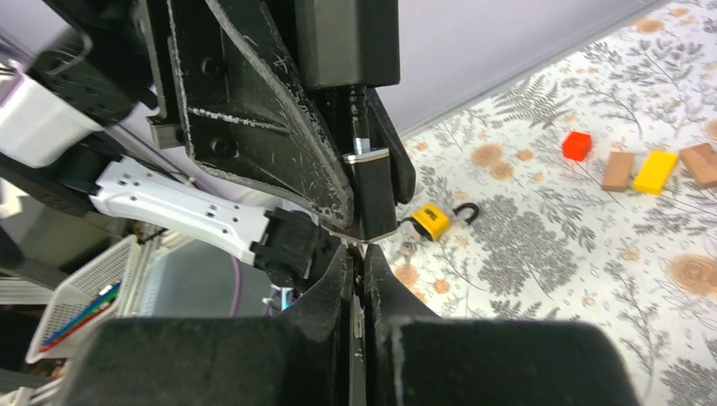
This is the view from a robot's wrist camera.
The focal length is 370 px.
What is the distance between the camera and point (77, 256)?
around 88.8 inches
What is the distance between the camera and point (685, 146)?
around 16.2 inches
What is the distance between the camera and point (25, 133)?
around 12.8 inches
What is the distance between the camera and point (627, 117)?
around 18.4 inches
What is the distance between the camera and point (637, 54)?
around 20.2 inches
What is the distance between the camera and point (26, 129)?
around 12.7 inches
